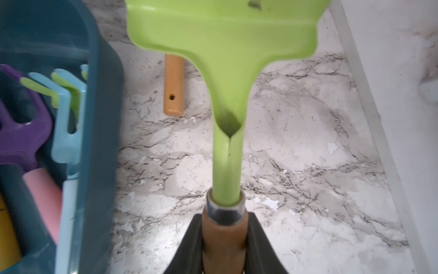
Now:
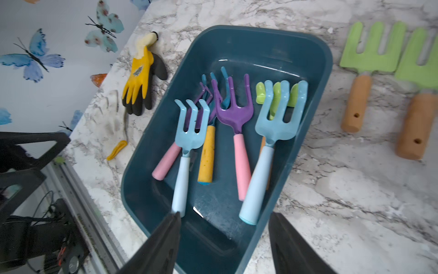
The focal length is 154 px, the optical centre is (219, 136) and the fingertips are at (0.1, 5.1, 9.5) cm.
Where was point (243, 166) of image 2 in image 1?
[56, 217]
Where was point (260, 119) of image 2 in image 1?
[58, 136]
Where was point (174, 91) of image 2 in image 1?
out of view
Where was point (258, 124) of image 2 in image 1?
[56, 145]
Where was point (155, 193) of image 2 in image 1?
out of view
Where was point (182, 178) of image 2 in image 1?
out of view
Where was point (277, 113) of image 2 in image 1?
[80, 119]
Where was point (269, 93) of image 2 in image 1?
[58, 90]
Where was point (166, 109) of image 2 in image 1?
out of view
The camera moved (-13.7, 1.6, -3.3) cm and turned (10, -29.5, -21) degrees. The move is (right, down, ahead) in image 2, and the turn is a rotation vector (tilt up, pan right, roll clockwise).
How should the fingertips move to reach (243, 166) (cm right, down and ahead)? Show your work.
Same point in image 1: (56, 217)
Lens distortion: small
Without the rotation = (56, 217) rotated by (-10, 29.5, 21) degrees = (150, 184)
Disparity in x = 150 - 243 = -93 px
Pixels from centre = 150 - 219 = -69 px
Depth = (focal length * move right - pixels from centre * move ahead) / disparity = (154 * (-13.7) - (-69) * (-3.3)) / (-93) = (-2109.8 - 227.7) / (-93) = -2337.5 / (-93) = 25.1 cm
Right of the camera ~ 3.9 cm
Down from the camera ~ 4.6 cm
Offset = (right, down, depth) - fingertips = (3.9, 4.6, 25.1) - (0.1, 5.1, 9.5) = (3.8, -0.5, 15.6) cm
Is that point where the fingertips would close? no
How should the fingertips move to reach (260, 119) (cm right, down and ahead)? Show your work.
Same point in image 1: (58, 136)
Lens distortion: small
Without the rotation = (58, 136) rotated by (-10, 29.5, 21) degrees = (175, 130)
Disparity in x = 175 - 260 = -85 px
Pixels from centre = 175 - 219 = -44 px
Depth = (focal length * move right - pixels from centre * move ahead) / disparity = (154 * (-13.7) - (-44) * (-3.3)) / (-85) = (-2109.8 - 145.2) / (-85) = -2255 / (-85) = 26.5 cm
Right of the camera ~ 7.0 cm
Down from the camera ~ -2.6 cm
Offset = (right, down, depth) - fingertips = (7.0, -2.6, 26.5) - (0.1, 5.1, 9.5) = (6.9, -7.7, 17.0) cm
Is that point where the fingertips would close? no
